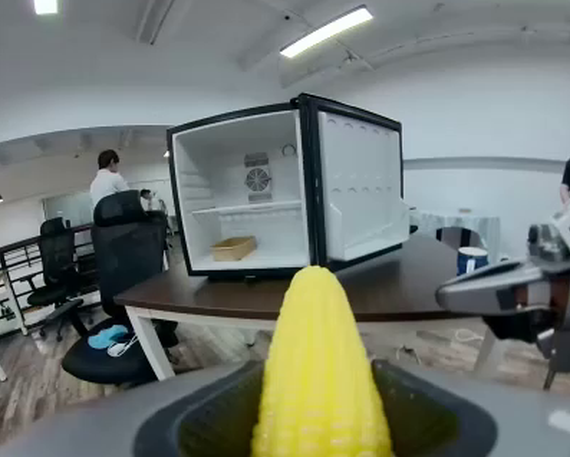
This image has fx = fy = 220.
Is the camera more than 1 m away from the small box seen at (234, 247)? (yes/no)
No
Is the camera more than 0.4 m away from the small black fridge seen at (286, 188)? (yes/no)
Yes
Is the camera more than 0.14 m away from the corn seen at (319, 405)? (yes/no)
No
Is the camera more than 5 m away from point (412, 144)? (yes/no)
No
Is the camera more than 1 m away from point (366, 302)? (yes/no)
No
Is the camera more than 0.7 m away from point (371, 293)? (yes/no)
No
